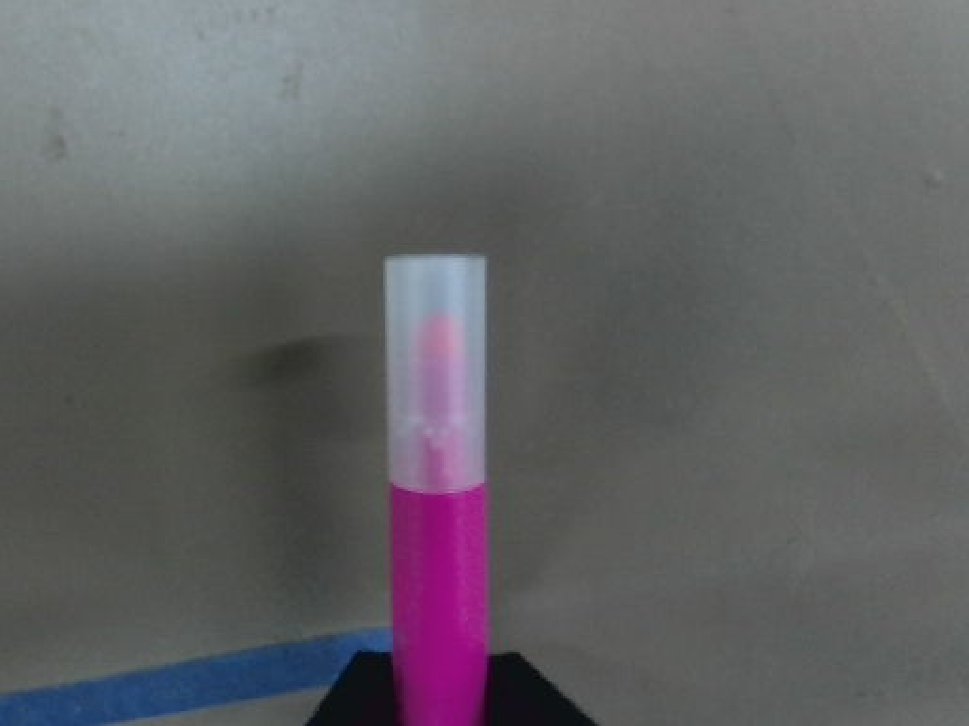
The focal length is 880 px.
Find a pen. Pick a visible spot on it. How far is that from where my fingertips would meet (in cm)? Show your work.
Where the fingertips would meet: pixel (435, 696), depth ≈ 16.0 cm
Pen: pixel (435, 290), depth ≈ 14.2 cm
Ahead = object depth - fingertip depth = 14.2 - 16.0 = -1.8 cm
Right of the fingertips ≈ -0.1 cm
Down from the fingertips ≈ -7.2 cm
Distance = √(ahead² + right² + down²) = √((-1.8)² + (-0.1)² + (-7.2)²) = 7.4 cm
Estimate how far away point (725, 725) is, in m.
0.18
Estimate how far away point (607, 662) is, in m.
0.17
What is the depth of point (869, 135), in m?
0.16
